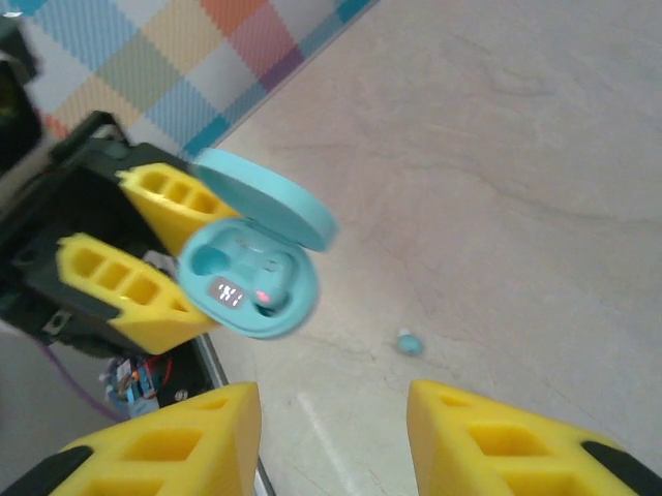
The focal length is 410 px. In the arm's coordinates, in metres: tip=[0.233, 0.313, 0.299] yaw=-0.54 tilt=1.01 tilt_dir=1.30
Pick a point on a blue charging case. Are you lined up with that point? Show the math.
Blue charging case: pixel (286, 221)
Where the gripper would land if it went straight down: (471, 447)
Error right in the image ≈ -0.022 m
Error up in the image ≈ 0.062 m
Image right, in the arm's axes = (cos(yaw), sin(yaw)) = (cos(-0.54), sin(-0.54)) = (0.858, -0.514)
Image up, in the arm's axes = (-sin(yaw), cos(yaw)) = (0.514, 0.858)
Move = error right · image right + error up · image up = -0.022 · (0.858, -0.514) + 0.062 · (0.514, 0.858) = (0.013, 0.065) m
Goal = tip + move = (0.233, 0.313) + (0.013, 0.065) = (0.246, 0.378) m
Length of the move = √(0.013² + 0.065²) = 0.066 m
Lined up (within 0.02 m)? 0.066 ≥ 0.02, so no
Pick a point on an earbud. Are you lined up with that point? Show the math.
Earbud: pixel (274, 273)
Where the gripper would land if it went straight down: (471, 447)
Error right in the image ≈ -0.033 m
Error up in the image ≈ 0.050 m
Image right, in the arm's axes = (cos(yaw), sin(yaw)) = (cos(-0.54), sin(-0.54)) = (0.858, -0.514)
Image up, in the arm's axes = (-sin(yaw), cos(yaw)) = (0.514, 0.858)
Move = error right · image right + error up · image up = -0.033 · (0.858, -0.514) + 0.050 · (0.514, 0.858) = (-0.003, 0.060) m
Goal = tip + move = (0.233, 0.313) + (-0.003, 0.060) = (0.230, 0.373) m
Length of the move = √((-0.003)² + 0.060²) = 0.060 m
Lined up (within 0.02 m)? 0.060 ≥ 0.02, so no
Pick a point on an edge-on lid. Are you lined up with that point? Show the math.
Edge-on lid: pixel (265, 196)
Where the gripper would land if it went straight down: (471, 447)
Error right in the image ≈ -0.021 m
Error up in the image ≈ 0.062 m
Image right, in the arm's axes = (cos(yaw), sin(yaw)) = (cos(-0.54), sin(-0.54)) = (0.858, -0.514)
Image up, in the arm's axes = (-sin(yaw), cos(yaw)) = (0.514, 0.858)
Move = error right · image right + error up · image up = -0.021 · (0.858, -0.514) + 0.062 · (0.514, 0.858) = (0.014, 0.064) m
Goal = tip + move = (0.233, 0.313) + (0.014, 0.064) = (0.247, 0.377) m
Length of the move = √(0.014² + 0.064²) = 0.066 m
Lined up (within 0.02 m)? 0.066 ≥ 0.02, so no
